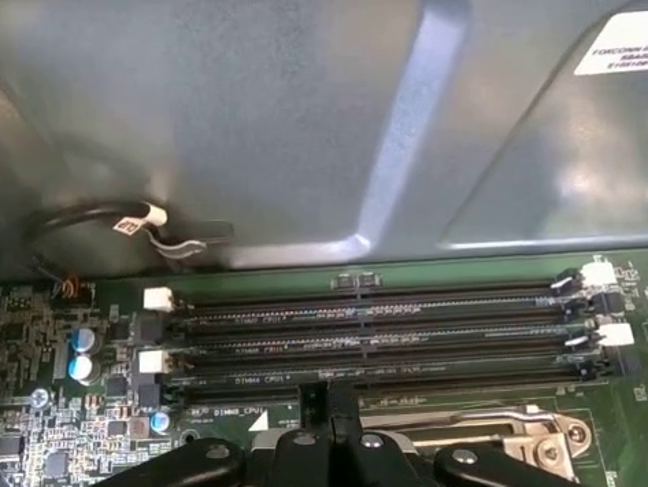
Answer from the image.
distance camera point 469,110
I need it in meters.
Close to 0.115 m.
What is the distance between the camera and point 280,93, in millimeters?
That's 110 mm.
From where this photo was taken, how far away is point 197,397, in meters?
Maybe 0.177 m.
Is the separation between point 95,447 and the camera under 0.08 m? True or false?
False
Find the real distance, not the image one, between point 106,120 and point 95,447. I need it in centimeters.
Close to 11.3 cm.
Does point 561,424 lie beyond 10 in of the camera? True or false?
False
